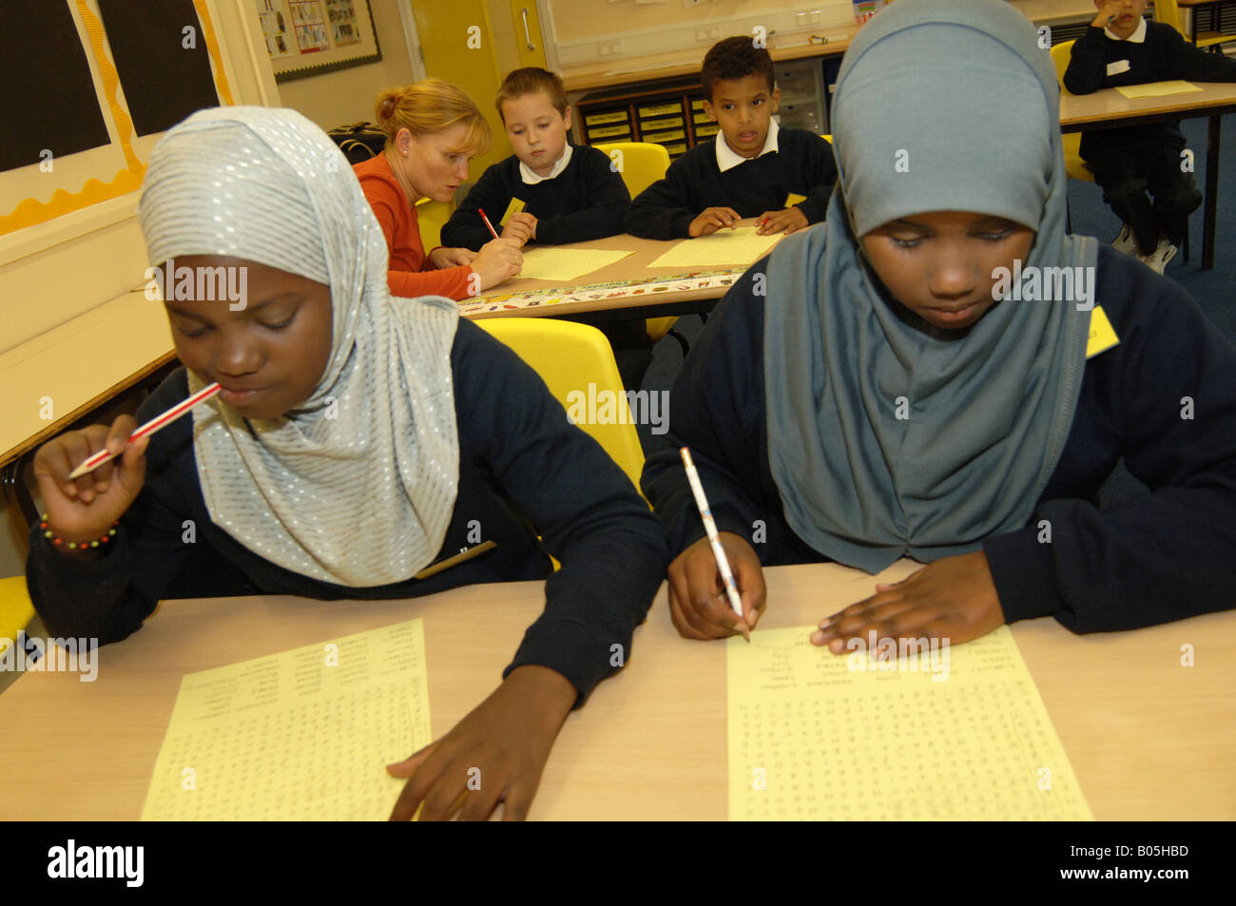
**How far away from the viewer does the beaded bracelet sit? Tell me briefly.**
Estimated at 105.9 centimeters.

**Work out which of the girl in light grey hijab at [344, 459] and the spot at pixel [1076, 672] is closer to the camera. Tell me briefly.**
The closer one is the spot at pixel [1076, 672].

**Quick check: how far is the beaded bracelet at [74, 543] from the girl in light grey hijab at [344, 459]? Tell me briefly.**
Roughly 22.4 centimeters in a straight line.

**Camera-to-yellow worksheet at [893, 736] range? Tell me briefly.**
It's 85.5 centimeters away.

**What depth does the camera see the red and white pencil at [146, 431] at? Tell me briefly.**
It's 100.2 centimeters away.

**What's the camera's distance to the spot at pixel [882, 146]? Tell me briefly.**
That's 94.2 centimeters.

